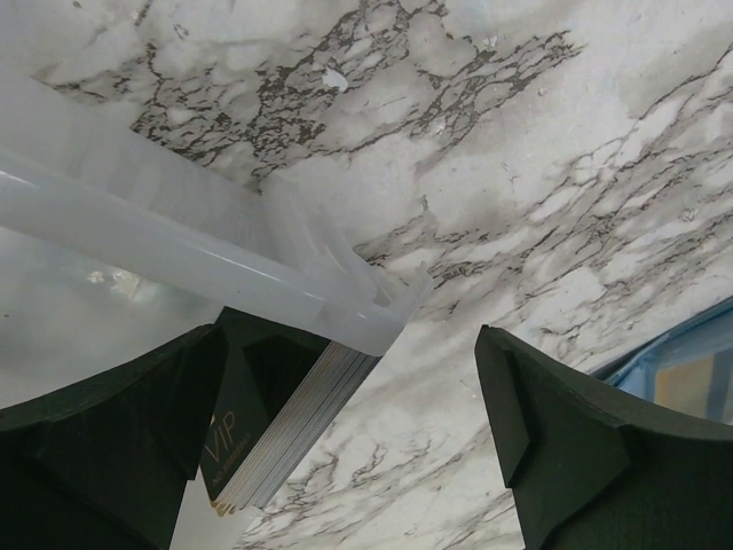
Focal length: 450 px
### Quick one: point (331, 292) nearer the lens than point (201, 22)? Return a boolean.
True

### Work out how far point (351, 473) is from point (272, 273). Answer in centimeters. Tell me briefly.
Roughly 19.5 cm in a straight line.

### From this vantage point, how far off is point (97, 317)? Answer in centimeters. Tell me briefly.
That's 15.9 cm.

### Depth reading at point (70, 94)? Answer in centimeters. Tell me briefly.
Close to 12.5 cm.

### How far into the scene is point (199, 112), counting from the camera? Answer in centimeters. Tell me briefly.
13.6 cm from the camera.

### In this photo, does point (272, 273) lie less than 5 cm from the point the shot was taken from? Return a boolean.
False

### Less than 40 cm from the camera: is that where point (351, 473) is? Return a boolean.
True

